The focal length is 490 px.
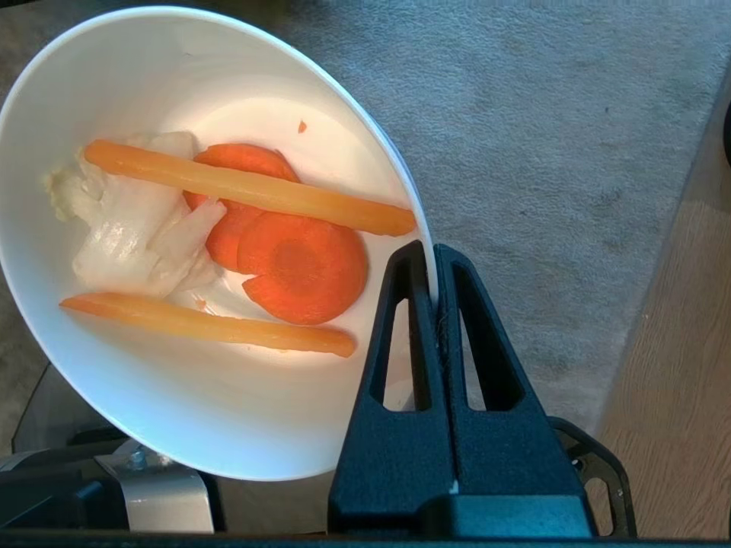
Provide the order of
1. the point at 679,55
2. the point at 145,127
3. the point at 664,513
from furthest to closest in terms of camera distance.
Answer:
the point at 664,513
the point at 679,55
the point at 145,127

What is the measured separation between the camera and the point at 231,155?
0.141 meters

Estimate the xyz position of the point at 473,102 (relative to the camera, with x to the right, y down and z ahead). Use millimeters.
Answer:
(164, -259, 733)

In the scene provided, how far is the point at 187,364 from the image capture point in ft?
0.519

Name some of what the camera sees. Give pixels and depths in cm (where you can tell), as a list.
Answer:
- dish [151, 411]
- scraps [237, 227]: 14.8 cm

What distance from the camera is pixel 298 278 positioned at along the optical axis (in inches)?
5.75

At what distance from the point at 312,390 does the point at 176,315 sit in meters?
0.047

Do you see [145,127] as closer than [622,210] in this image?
Yes

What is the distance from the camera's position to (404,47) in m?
0.728

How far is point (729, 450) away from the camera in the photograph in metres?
0.789

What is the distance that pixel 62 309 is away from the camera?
0.143m

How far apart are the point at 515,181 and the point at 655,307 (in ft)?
1.029

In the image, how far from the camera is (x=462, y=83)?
0.729 m

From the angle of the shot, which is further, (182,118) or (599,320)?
(599,320)

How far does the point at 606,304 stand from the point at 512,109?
13.32 inches

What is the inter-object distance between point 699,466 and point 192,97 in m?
0.984

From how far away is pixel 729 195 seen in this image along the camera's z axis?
729 mm

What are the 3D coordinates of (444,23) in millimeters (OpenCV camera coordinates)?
(118, -370, 719)
